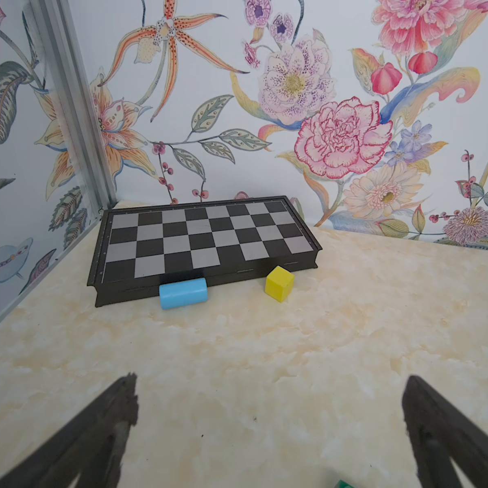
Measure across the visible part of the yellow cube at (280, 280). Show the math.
Real size ≈ 4.0 cm
Edge pixels: (271, 296), (287, 270)
Size in the image = sqrt((287 - 271)^2 + (296 - 270)^2) = 31 px
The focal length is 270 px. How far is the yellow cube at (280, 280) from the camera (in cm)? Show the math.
Distance from the camera = focal length * real size / size in the image = 270 * 4.0 / 31 = 34.8 cm
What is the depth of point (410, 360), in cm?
33.0
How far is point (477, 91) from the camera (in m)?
0.413
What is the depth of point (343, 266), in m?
0.450
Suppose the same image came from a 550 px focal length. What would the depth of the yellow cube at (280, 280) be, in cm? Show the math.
Distance from the camera = focal length * real size / size in the image = 550 * 4.0 / 31 = 71.0 cm
